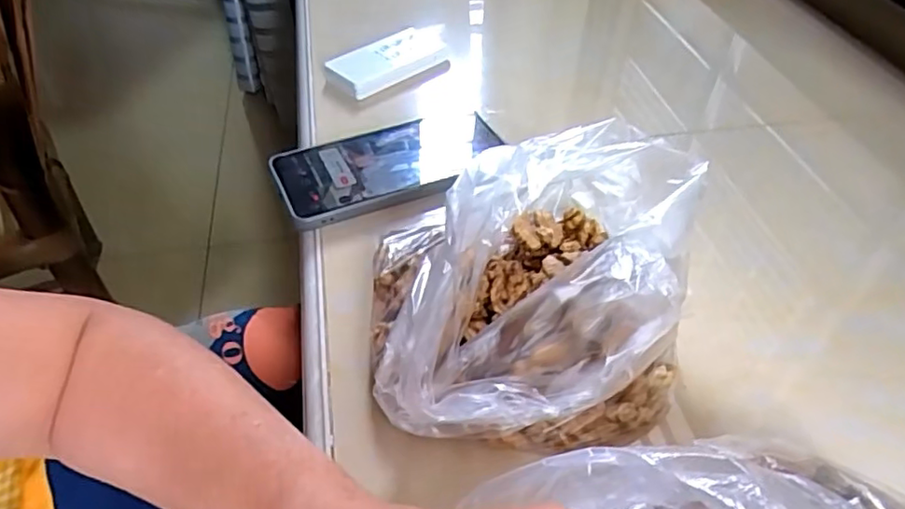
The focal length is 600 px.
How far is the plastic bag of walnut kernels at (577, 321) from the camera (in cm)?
30.3
